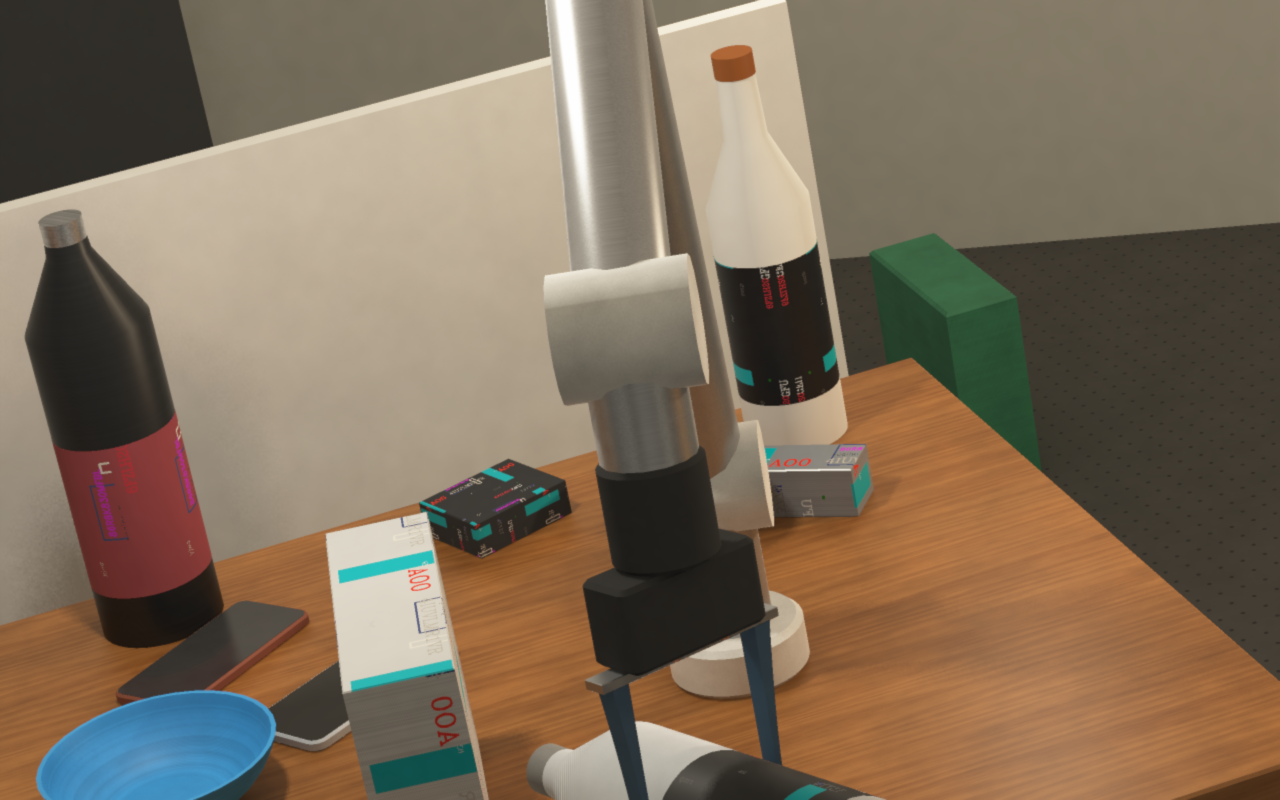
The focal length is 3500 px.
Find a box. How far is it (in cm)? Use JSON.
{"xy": [402, 664], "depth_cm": 200.8}
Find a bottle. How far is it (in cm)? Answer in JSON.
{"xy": [770, 272], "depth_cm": 251.6}
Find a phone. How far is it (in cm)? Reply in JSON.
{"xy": [217, 651], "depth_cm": 242.5}
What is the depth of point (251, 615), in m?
2.467
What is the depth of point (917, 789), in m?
2.107
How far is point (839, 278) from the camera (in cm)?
476.1
